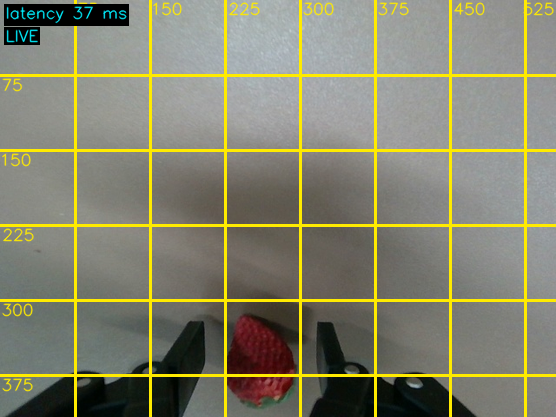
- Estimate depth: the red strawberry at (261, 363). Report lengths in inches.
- 5.5 inches.
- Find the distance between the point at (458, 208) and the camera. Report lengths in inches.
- 5.7 inches.
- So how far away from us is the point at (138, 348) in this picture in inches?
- 6.4 inches.
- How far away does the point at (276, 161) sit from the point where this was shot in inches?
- 5.5 inches.
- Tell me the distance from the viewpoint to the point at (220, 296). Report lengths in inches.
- 6.1 inches.
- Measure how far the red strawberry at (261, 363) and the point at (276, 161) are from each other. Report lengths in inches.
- 3.3 inches.
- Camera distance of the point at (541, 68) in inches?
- 5.1 inches.
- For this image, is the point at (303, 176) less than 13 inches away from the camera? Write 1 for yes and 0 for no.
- 1
